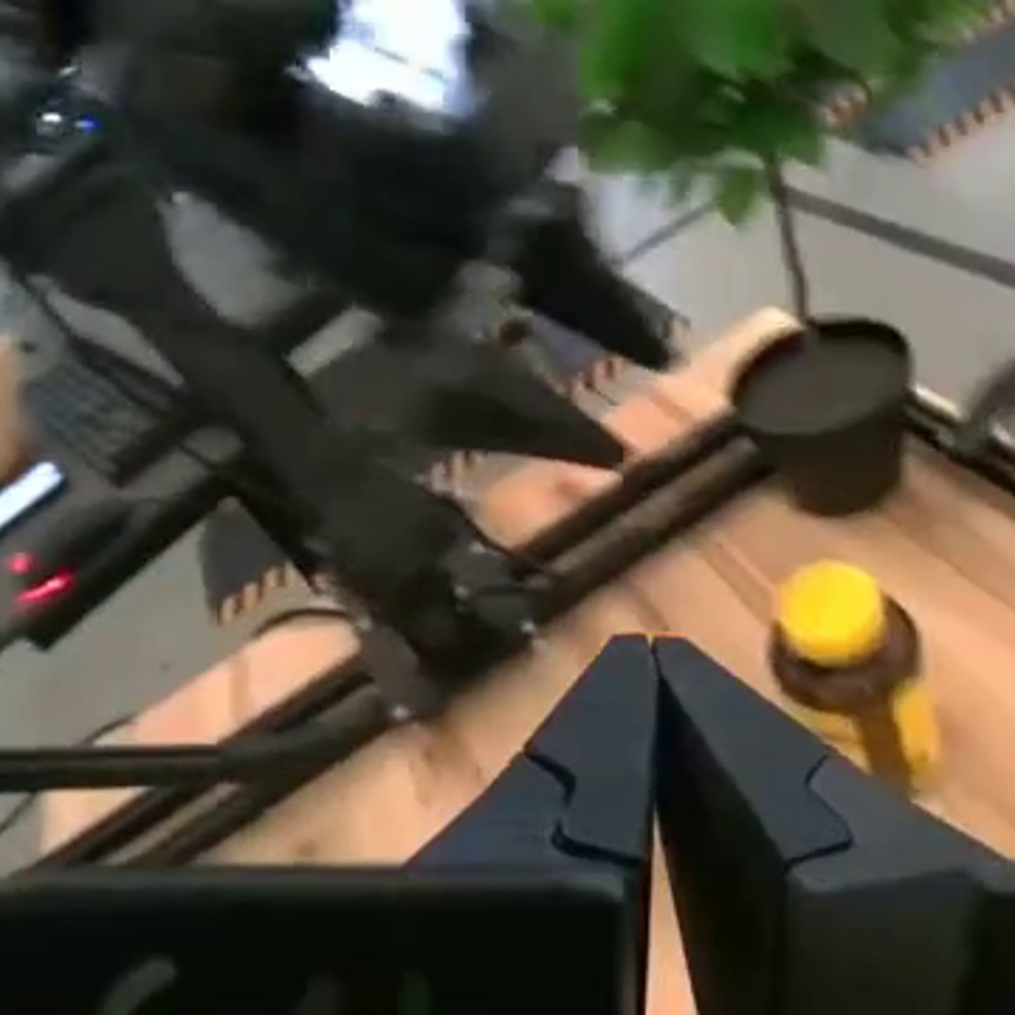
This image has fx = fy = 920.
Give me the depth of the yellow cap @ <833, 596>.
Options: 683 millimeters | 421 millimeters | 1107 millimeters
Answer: 421 millimeters
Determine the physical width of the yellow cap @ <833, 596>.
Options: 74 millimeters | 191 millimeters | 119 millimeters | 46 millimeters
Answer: 46 millimeters
